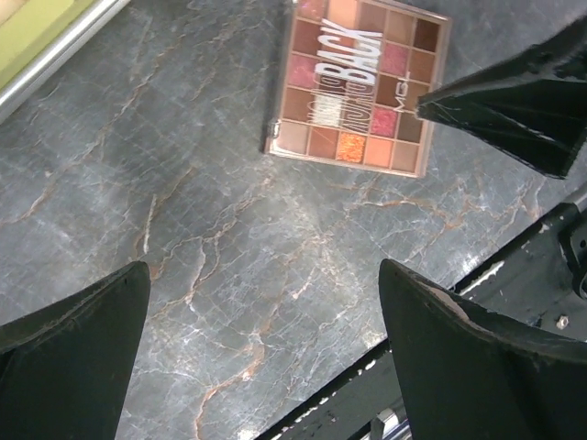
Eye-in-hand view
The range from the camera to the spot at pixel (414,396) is 4.6 inches.
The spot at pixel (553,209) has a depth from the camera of 12.7 inches.
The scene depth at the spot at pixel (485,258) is 12.0 inches.
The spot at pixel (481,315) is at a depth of 3.7 inches.
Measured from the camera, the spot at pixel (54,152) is 7.9 inches away.
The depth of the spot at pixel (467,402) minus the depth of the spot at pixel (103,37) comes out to -4.5 inches.
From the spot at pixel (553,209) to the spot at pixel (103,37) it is 13.3 inches.
